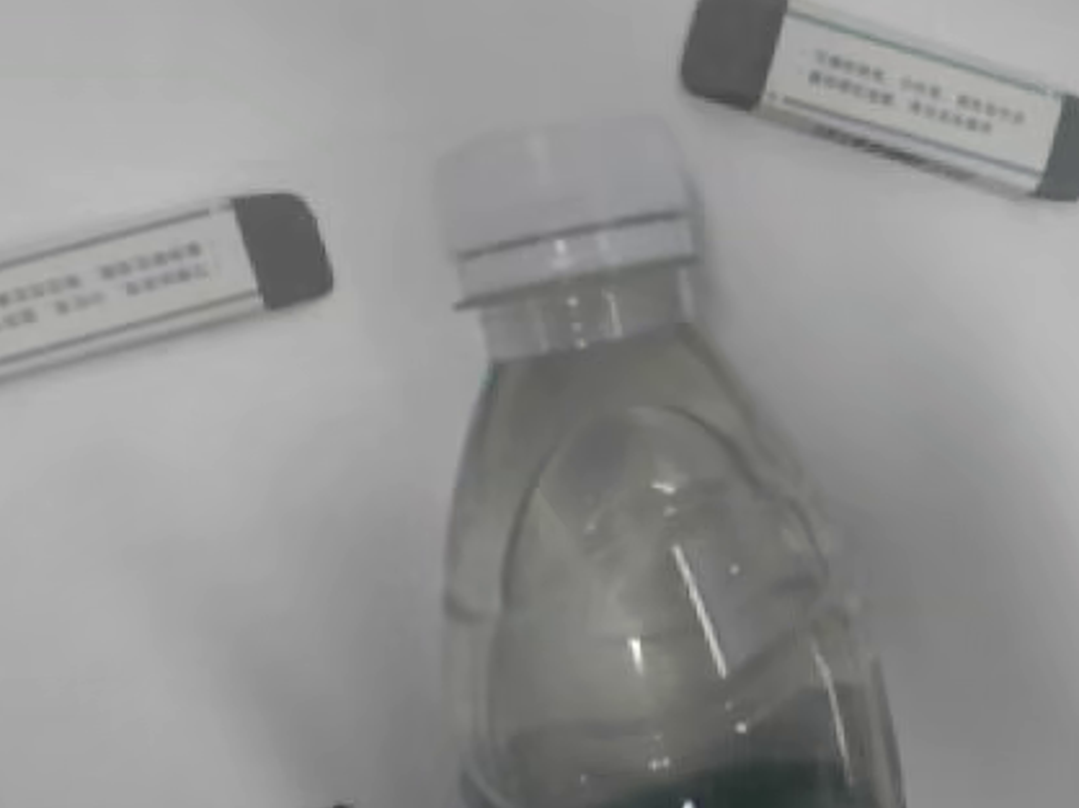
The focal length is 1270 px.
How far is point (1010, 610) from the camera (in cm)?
21.6
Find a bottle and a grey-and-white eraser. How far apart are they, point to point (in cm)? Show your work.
Bottle: at (680, 765), depth ≈ 15.3 cm
Grey-and-white eraser: at (14, 313), depth ≈ 16.8 cm
Gap in the image plane ≈ 10.4 cm
Depth gap = 16.8 - 15.3 = 1.5 cm
Straight-line distance = √(gap in the image plane² + depth gap²) = √(10.4² + 1.5²) = 10.5 cm
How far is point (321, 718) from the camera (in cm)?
19.5
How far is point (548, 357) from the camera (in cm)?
15.9
